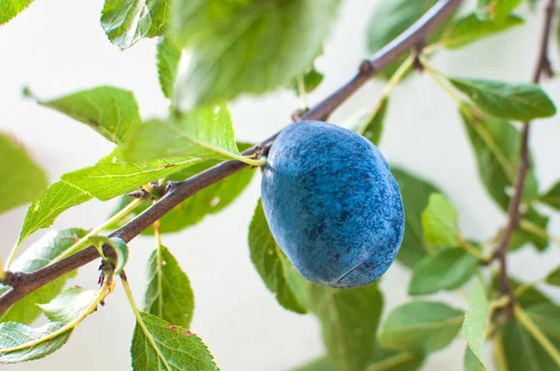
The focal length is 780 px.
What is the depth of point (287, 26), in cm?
13.5
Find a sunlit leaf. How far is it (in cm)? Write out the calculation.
Location: (123, 174)
Endpoints: (63, 180), (200, 161)
Size in pixels = √((200 − 63)² + (180 − 161)²) = 138 px
Real size ≈ 3.1 cm
Distance = focal length × real size ÷ size in pixels = 780 × 3.1 ÷ 138 = 17.5 cm
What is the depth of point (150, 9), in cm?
17.9
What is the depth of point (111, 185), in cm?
17.3
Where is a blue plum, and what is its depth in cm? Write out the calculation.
Location: (332, 205)
Endpoints: (295, 125), (368, 283)
Size in pixels = √((368 − 295)² + (283 − 125)²) = 174 px
Real size ≈ 3.7 cm
Distance = focal length × real size ÷ size in pixels = 780 × 3.7 ÷ 174 = 16.6 cm
